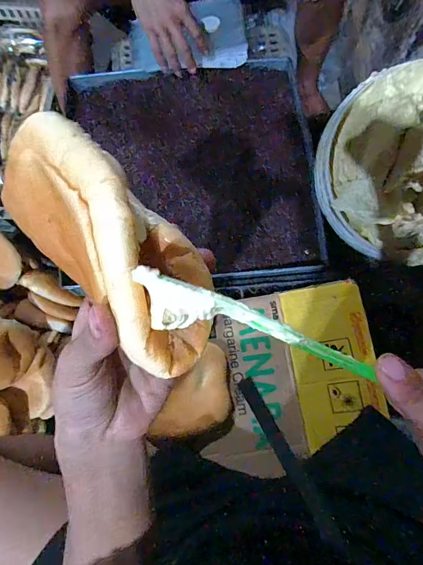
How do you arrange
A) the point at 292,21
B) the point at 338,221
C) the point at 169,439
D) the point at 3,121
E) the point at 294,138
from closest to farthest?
the point at 169,439
the point at 338,221
the point at 294,138
the point at 292,21
the point at 3,121

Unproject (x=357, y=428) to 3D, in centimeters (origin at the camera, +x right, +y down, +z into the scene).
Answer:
(21.7, 21.6, 53.9)

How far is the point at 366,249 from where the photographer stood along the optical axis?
63.3 centimetres

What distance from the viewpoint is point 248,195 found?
26.30 inches

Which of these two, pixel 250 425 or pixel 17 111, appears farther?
pixel 17 111

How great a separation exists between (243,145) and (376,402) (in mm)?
505

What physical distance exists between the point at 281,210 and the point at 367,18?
591 millimetres

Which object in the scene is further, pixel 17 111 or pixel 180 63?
pixel 17 111

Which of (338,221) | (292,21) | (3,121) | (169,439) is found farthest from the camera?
(3,121)

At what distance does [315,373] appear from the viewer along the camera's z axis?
0.583 m

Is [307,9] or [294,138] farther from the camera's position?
[307,9]

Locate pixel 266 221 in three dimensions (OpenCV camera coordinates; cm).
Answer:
(10.2, -11.4, 67.2)

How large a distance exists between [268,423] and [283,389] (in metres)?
0.057

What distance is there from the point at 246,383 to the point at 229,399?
1.49 inches

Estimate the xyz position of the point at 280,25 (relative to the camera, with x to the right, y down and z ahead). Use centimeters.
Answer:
(17.2, -64.0, 90.5)

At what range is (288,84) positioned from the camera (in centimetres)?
77.4

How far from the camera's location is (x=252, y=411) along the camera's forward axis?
580mm

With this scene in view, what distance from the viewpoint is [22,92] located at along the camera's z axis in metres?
1.056

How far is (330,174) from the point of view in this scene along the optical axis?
0.609m

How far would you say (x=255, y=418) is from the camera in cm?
57.6

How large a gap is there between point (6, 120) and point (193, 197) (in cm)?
72.1

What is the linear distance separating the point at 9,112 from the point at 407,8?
3.367 feet

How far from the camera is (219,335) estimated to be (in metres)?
0.600
